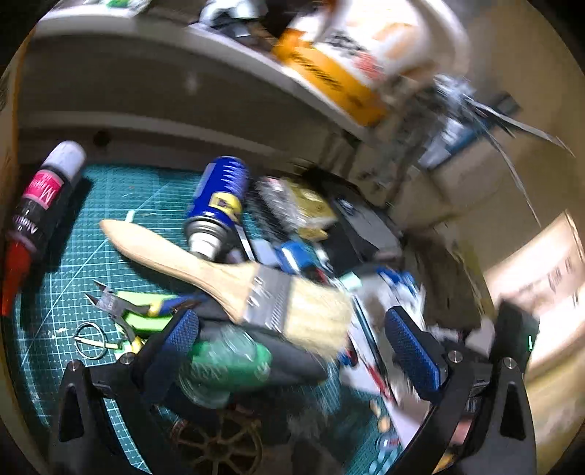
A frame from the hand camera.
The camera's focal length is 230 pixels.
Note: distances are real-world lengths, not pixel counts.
straight-line distance point <256, 362> to point <329, 387>: 12 cm
camera depth of point <237, 210>: 17 cm
nearer the camera, point <150, 353> or point <256, 362>: point <150, 353>
distance from camera to point <113, 307>: 9 cm
point <329, 387> camera depth: 18 cm
viewer distance to point <169, 225>: 17 cm
depth to point <369, 105>: 16 cm
